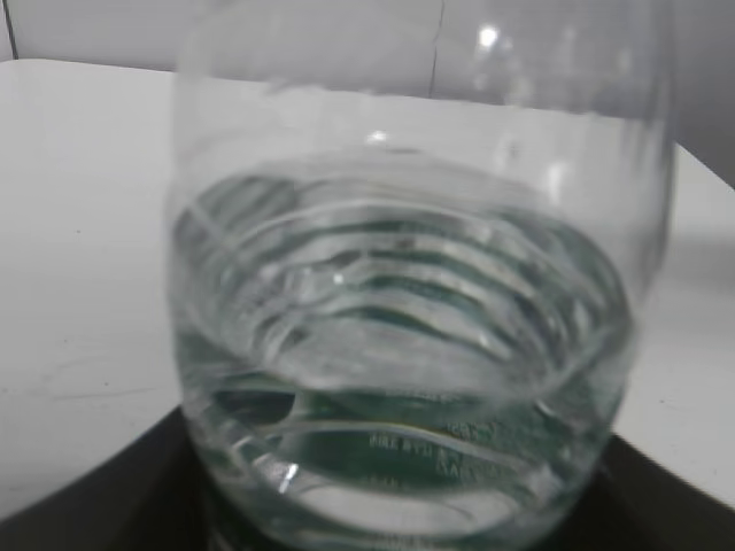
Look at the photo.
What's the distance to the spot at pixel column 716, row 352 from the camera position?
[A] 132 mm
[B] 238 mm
B
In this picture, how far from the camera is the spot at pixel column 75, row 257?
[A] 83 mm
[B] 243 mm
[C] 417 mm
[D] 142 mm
B
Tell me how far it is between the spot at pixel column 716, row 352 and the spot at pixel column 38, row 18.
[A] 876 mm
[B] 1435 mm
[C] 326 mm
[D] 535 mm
D
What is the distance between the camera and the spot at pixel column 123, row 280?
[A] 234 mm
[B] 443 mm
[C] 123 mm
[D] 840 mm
A
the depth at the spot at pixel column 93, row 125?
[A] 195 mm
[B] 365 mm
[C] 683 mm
B
